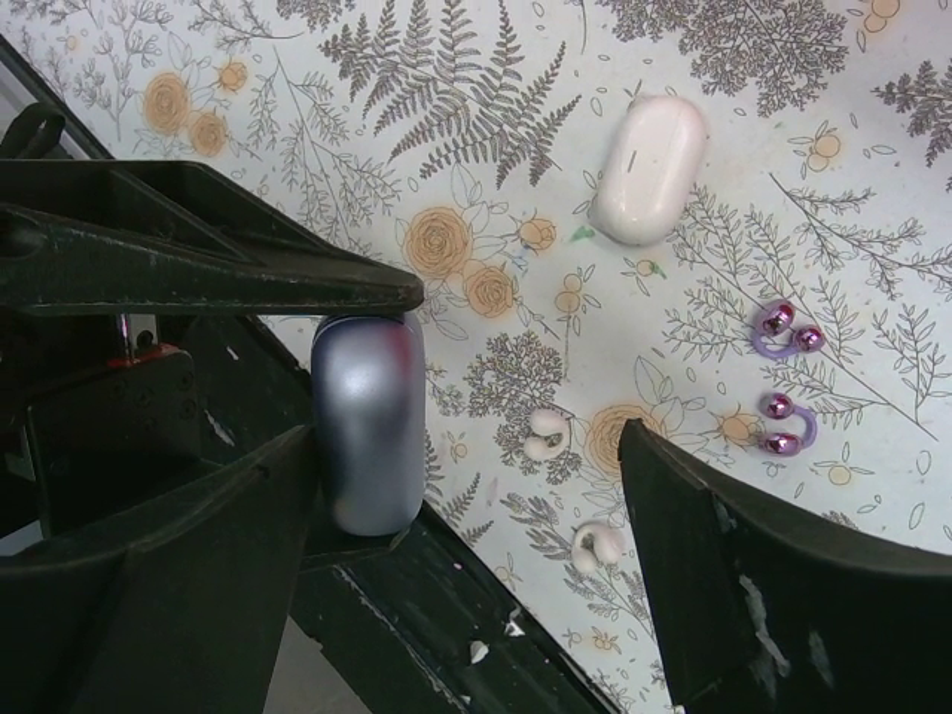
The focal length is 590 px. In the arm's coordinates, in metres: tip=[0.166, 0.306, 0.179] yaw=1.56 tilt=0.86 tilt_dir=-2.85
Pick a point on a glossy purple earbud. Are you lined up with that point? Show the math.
Glossy purple earbud: pixel (778, 405)
Going straight down, the gripper lands at: (582, 381)
Gap right in the image ≈ 0.092 m
Gap up in the image ≈ -0.007 m
Image right, in the arm's axes = (cos(yaw), sin(yaw)) = (cos(1.56), sin(1.56)) = (0.011, 1.000)
Image up, in the arm's axes = (-sin(yaw), cos(yaw)) = (-1.000, 0.011)
Move = gap right × image right + gap up × image up = 0.092 × (0.011, 1.000) + (-0.007) × (-1.000, 0.011) = (0.008, 0.092) m
Goal = tip + move = (0.166, 0.306) + (0.008, 0.092) = (0.174, 0.398) m
Length of the move = √(0.008² + 0.092²) = 0.092 m
Lined up (within 0.02 m)? 0.092 ≥ 0.02, so no
